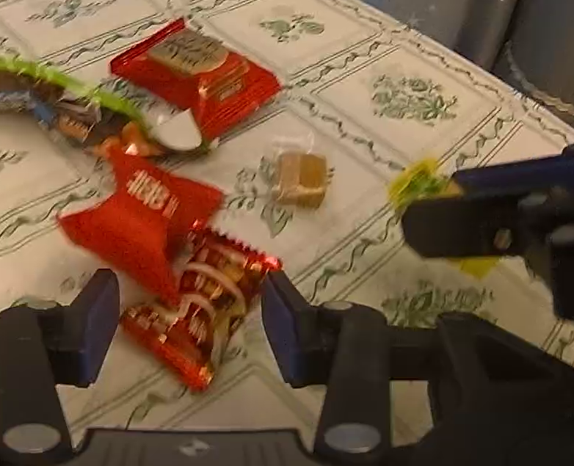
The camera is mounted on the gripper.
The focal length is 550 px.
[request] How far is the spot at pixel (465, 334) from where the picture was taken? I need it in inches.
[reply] 3.6 in
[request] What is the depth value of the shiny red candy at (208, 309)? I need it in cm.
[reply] 17.0 cm
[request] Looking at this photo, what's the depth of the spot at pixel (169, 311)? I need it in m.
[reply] 0.168 m
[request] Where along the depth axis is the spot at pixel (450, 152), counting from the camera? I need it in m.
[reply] 0.259 m
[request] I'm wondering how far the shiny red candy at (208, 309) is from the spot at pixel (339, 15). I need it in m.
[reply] 0.235 m
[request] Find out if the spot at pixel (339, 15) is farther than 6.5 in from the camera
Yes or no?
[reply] yes
